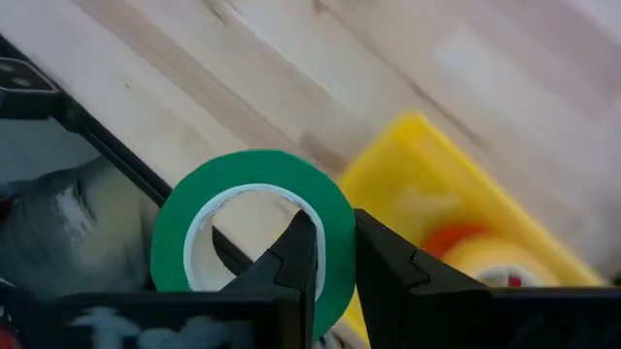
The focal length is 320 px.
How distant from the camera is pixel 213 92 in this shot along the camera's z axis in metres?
0.243

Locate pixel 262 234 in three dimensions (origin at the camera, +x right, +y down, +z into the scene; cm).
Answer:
(-3.6, 4.8, 25.3)

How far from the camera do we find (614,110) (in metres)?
0.194

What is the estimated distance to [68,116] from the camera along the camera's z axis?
266mm

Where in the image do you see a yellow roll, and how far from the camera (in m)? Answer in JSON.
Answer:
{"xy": [485, 257], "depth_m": 0.177}

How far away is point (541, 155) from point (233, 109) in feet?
0.716

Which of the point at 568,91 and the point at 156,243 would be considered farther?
the point at 568,91

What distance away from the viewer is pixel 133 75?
25.5 cm

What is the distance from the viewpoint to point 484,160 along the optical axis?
0.213 meters

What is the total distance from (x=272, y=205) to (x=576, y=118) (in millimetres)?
214

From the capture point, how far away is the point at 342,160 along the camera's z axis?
0.764 feet

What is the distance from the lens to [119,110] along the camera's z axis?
0.860 ft

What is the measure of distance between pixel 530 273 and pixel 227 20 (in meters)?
0.257

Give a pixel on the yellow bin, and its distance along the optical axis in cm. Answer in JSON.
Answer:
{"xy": [427, 194], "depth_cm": 22.1}

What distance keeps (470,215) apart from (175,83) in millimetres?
241

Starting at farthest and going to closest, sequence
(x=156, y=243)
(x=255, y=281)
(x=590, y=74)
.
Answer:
(x=590, y=74) > (x=156, y=243) > (x=255, y=281)

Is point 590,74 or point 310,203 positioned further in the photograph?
point 590,74

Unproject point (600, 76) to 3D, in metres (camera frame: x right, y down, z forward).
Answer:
(0.181, -0.061, 0.193)

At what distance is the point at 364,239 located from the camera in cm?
8.6
